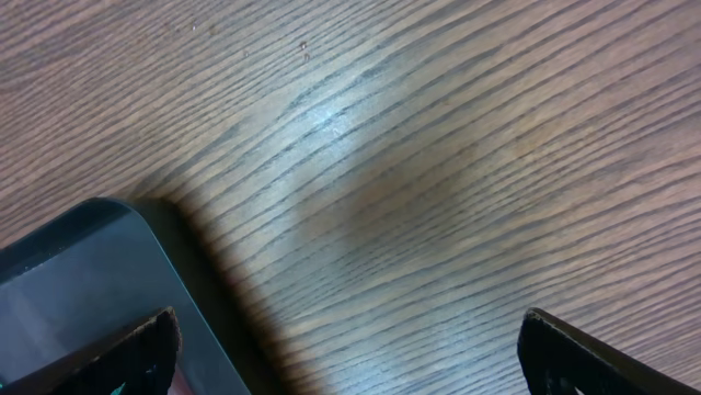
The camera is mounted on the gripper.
The spot at pixel (x=255, y=256) — depth, in cm? Reply in plain English.
Answer: That's 21.4 centimeters.
What is the distance between the camera and the spot at pixel (x=392, y=135), in cm? Reply in plain English.
Answer: The camera is 19.8 centimeters from the spot at pixel (x=392, y=135).
Camera-to-spot at pixel (x=371, y=160) range, in cm? Reply in plain English.
Answer: About 20.1 centimeters.
For this image, determine the depth of the spot at pixel (x=303, y=59). Answer in cm. Reply in plain English.
Answer: Roughly 19.4 centimeters.
What's the z-distance of the spot at pixel (x=100, y=226) from the camera, in cm? Reply in plain English.
Answer: Close to 21.1 centimeters.
The spot at pixel (x=542, y=124) closer than 10 centimeters to the lens?
Answer: no
